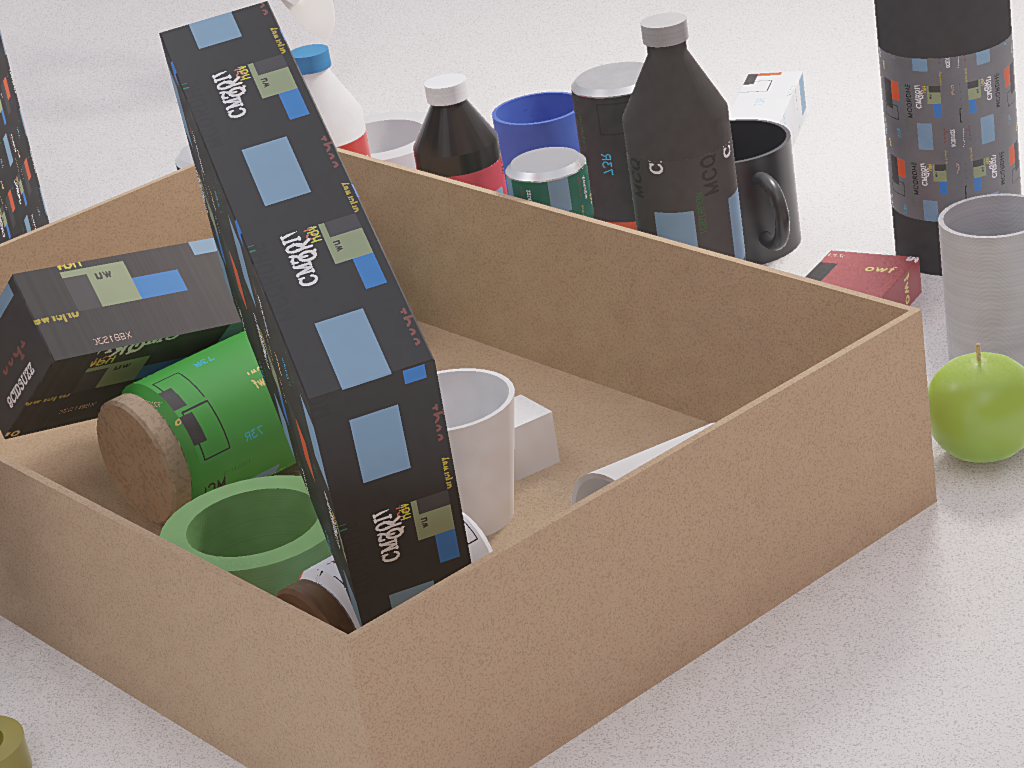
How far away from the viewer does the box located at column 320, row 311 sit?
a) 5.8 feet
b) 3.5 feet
b
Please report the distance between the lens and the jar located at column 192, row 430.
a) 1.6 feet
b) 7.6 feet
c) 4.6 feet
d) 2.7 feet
c
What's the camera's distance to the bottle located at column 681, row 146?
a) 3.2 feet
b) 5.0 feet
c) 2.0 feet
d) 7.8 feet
b
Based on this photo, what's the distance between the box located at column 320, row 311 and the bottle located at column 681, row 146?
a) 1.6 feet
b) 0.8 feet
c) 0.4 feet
a
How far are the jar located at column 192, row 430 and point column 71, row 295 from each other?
0.4 feet
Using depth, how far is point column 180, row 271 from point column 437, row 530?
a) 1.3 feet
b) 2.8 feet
a
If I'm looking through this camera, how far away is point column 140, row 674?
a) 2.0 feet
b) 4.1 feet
b
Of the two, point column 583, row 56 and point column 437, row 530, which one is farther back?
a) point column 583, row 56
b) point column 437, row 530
a
